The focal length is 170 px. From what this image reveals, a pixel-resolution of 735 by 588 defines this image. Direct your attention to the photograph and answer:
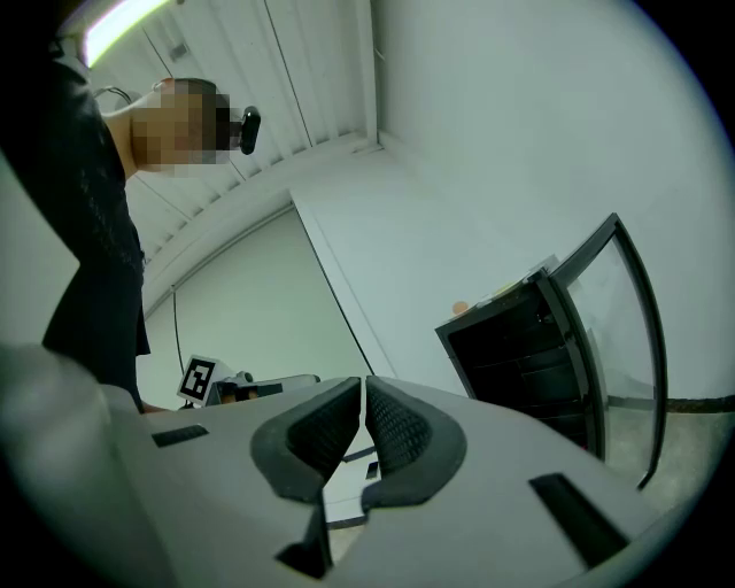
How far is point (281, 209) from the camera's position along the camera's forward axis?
1.48 m

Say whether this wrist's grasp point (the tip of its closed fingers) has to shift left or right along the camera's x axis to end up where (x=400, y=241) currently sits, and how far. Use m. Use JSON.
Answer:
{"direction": "right", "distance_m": 0.218}

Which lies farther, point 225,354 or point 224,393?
point 225,354

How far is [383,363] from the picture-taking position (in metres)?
0.90

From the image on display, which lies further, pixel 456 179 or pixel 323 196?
pixel 323 196

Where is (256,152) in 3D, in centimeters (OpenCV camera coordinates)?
(-100.9, -127.0, 115.2)

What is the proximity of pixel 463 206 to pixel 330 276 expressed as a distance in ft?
3.35

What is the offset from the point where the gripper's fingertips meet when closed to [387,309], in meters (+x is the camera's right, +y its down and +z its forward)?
(0.119, 0.046, 0.884)

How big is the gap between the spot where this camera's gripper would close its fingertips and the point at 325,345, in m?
1.11

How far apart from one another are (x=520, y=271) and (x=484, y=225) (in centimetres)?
36.7

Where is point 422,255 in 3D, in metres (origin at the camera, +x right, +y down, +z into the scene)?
(0.343, -0.234, 1.065)

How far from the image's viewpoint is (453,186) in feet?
3.37

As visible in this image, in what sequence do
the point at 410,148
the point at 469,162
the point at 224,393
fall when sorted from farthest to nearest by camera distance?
the point at 410,148 → the point at 469,162 → the point at 224,393

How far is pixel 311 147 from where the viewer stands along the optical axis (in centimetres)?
138.0

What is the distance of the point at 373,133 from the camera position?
52.49 inches

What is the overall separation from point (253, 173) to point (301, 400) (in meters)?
2.03

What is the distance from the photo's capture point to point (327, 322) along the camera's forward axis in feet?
3.84

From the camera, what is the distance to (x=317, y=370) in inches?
43.02

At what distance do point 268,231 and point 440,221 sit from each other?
1.48m

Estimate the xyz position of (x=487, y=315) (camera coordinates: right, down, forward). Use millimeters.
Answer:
(307, 59, 394)

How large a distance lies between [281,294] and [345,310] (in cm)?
59.8

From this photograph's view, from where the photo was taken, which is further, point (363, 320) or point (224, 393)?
point (363, 320)

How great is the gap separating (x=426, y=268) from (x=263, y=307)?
1.23 m

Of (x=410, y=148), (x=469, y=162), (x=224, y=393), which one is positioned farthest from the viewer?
(x=410, y=148)

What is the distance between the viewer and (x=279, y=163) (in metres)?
1.35

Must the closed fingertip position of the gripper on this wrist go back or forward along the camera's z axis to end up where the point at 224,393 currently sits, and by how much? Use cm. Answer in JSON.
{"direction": "forward", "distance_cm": 6.2}

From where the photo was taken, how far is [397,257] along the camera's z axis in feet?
3.53
